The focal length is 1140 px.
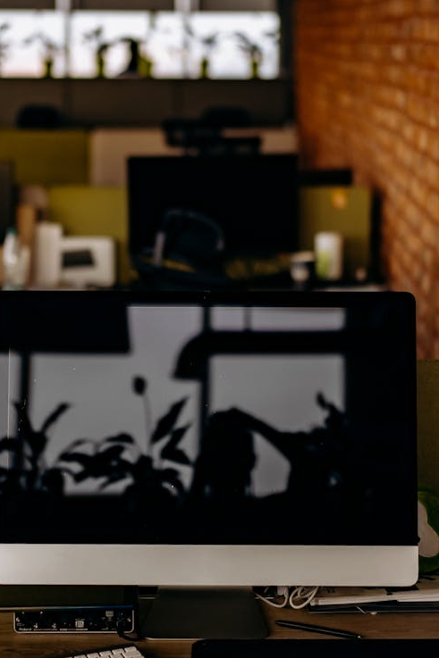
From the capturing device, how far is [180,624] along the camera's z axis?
1707mm

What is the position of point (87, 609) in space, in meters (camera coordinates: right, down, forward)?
(-0.19, 0.41, 1.69)

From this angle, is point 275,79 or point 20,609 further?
point 275,79

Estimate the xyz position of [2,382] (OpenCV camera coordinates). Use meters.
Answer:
(-0.31, 0.08, 1.64)

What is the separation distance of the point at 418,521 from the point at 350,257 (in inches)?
122

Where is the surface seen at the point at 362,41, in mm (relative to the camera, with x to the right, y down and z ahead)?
(648, -1303, 5126)

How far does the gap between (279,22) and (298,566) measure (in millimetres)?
10384

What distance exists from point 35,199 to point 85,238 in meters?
0.36

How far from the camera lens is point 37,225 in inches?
183

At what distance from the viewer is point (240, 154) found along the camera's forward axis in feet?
14.7

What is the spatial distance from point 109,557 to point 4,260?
3011mm

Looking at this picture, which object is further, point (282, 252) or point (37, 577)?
point (282, 252)

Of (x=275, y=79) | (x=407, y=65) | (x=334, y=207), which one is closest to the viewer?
(x=407, y=65)

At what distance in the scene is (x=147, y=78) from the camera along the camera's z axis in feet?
35.0

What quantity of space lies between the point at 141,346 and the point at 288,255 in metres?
3.14

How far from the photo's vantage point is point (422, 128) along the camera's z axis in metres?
3.72

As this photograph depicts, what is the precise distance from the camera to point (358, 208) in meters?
4.77

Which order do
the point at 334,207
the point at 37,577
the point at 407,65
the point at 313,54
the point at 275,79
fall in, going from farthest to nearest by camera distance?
the point at 275,79 → the point at 313,54 → the point at 334,207 → the point at 407,65 → the point at 37,577

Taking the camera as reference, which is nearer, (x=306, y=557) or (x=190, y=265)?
(x=306, y=557)

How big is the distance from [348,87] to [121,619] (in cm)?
449

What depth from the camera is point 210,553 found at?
167 cm

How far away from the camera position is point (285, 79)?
1059 cm

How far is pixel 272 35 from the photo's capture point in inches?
450
